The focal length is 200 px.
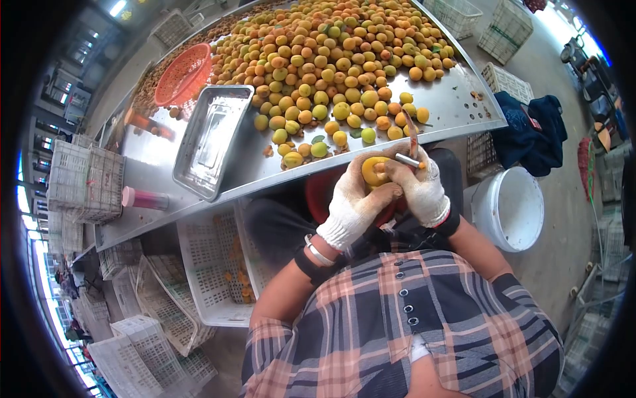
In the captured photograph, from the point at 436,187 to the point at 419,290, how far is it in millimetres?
140

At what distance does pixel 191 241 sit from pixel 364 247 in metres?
0.82

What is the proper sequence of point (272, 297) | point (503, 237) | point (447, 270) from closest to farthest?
point (447, 270) < point (272, 297) < point (503, 237)

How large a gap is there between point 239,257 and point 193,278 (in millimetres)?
266

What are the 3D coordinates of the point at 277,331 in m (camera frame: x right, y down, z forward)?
(-0.076, 0.195, 0.248)

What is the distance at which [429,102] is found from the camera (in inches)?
20.01

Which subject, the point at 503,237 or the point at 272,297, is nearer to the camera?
the point at 272,297

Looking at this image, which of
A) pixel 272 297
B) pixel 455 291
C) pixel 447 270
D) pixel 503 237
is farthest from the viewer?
pixel 503 237

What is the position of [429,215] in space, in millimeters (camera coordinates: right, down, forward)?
(145, 22, 265)

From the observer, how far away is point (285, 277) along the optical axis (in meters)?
0.29

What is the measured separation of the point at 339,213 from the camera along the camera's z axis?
0.937 feet

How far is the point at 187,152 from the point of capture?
55.9 cm

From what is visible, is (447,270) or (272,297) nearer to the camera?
(447,270)

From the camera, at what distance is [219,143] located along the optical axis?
0.54 metres

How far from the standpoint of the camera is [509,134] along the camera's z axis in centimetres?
44.4

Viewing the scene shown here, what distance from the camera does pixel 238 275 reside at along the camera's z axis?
34.83 inches

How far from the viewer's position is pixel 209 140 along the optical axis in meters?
0.55

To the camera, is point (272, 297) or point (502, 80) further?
point (502, 80)

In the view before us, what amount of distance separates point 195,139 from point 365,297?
2.291ft

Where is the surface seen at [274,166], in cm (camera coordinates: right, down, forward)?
(-15.0, -9.2, 53.8)

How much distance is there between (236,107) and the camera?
1.734 ft

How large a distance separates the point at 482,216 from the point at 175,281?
4.737 ft

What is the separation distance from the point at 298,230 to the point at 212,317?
2.200 ft
